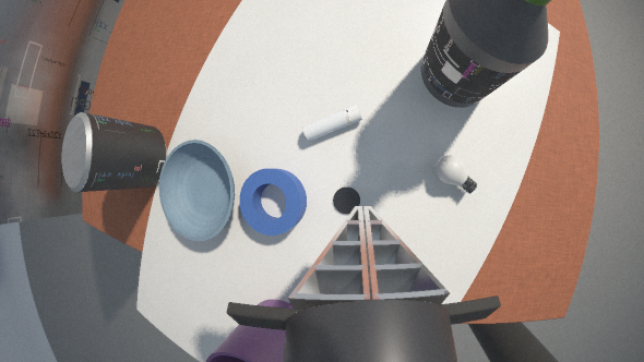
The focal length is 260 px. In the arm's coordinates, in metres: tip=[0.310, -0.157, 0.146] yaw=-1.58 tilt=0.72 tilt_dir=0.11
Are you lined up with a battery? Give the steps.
Battery: pixel (332, 122)
Going straight down, the gripper lands at: (366, 201)
Offset right in the image ≈ -0.028 m
Offset up in the image ≈ 0.067 m
Image right, in the arm's axes = (cos(yaw), sin(yaw)) = (cos(-1.58), sin(-1.58)) = (-0.009, -1.000)
Image up, in the arm's axes = (-sin(yaw), cos(yaw)) = (1.000, -0.009)
Move = offset right × image right + offset up × image up = -0.028 × (-0.009, -1.000) + 0.067 × (1.000, -0.009) = (0.067, 0.027) m
Target = tip + move = (0.310, -0.157) + (0.067, 0.027) = (0.377, -0.130) m
Distance to move = √(0.067² + 0.027²) = 0.072 m
Lined up (within 0.02 m)? 0.072 ≥ 0.02, so no
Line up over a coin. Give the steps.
Coin: pixel (346, 200)
Going straight down, the gripper lands at: (366, 201)
Offset right in the image ≈ -0.017 m
Offset up in the image ≈ 0.001 m
Image right, in the arm's axes = (cos(yaw), sin(yaw)) = (cos(-1.58), sin(-1.58)) = (-0.009, -1.000)
Image up, in the arm's axes = (-sin(yaw), cos(yaw)) = (1.000, -0.009)
Move = offset right × image right + offset up × image up = -0.017 × (-0.009, -1.000) + 0.001 × (1.000, -0.009) = (0.001, 0.017) m
Target = tip + move = (0.310, -0.157) + (0.001, 0.017) = (0.311, -0.140) m
Distance to move = √(0.001² + 0.017²) = 0.017 m
Lined up before moving (within 0.02 m)? 0.017 < 0.02, so yes
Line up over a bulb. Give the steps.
Bulb: pixel (455, 173)
Going straight down, the gripper lands at: (366, 201)
Offset right in the image ≈ 0.072 m
Offset up in the image ≈ 0.024 m
Image right, in the arm's axes = (cos(yaw), sin(yaw)) = (cos(-1.58), sin(-1.58)) = (-0.009, -1.000)
Image up, in the arm's axes = (-sin(yaw), cos(yaw)) = (1.000, -0.009)
Move = offset right × image right + offset up × image up = 0.072 × (-0.009, -1.000) + 0.024 × (1.000, -0.009) = (0.023, -0.072) m
Target = tip + move = (0.310, -0.157) + (0.023, -0.072) = (0.333, -0.229) m
Distance to move = √(0.023² + (-0.072)²) = 0.076 m
Lined up before moving (within 0.02 m)? 0.076 ≥ 0.02, so no
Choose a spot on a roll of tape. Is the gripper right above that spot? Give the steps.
Roll of tape: pixel (257, 208)
Going straight down, the gripper lands at: (366, 201)
Offset right in the image ≈ -0.096 m
Offset up in the image ≈ -0.007 m
Image right, in the arm's axes = (cos(yaw), sin(yaw)) = (cos(-1.58), sin(-1.58)) = (-0.009, -1.000)
Image up, in the arm's axes = (-sin(yaw), cos(yaw)) = (1.000, -0.009)
Move = offset right × image right + offset up × image up = -0.096 × (-0.009, -1.000) + (-0.007) × (1.000, -0.009) = (-0.006, 0.096) m
Target = tip + move = (0.310, -0.157) + (-0.006, 0.096) = (0.304, -0.061) m
Distance to move = √((-0.006)² + 0.096²) = 0.096 m
Lined up (within 0.02 m)? 0.096 ≥ 0.02, so no
